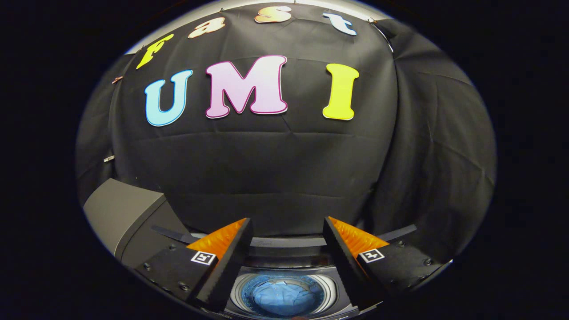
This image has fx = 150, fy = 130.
What's the as-the-crow-flies distance from pixel (332, 181) to pixel (308, 140), in metres? A rough figure will do.
Answer: 0.26 m
Pixel (304, 176) is less than 0.97 m from camera, true?
Answer: yes
how far is pixel (368, 165) from pixel (206, 144) in real life
Measure in metres. A rough figure will do.
Answer: 0.78 m
Compute the depth of pixel (216, 164) in camera coordinates. Measure in metres. A rough figure will do.
Answer: 0.61 m
Could you figure out which of pixel (332, 181) and pixel (206, 144) is farther away?
Answer: pixel (332, 181)
What's the 3D distance pixel (304, 176) to pixel (345, 155), in metres? A rough figure will do.
Answer: 0.22 m
How much distance separates the camera from pixel (368, 165), in metres? A rough figure will do.
Answer: 0.65 m
From the camera, how far is pixel (345, 155), in metres? A rough figure will do.
Answer: 0.63 m
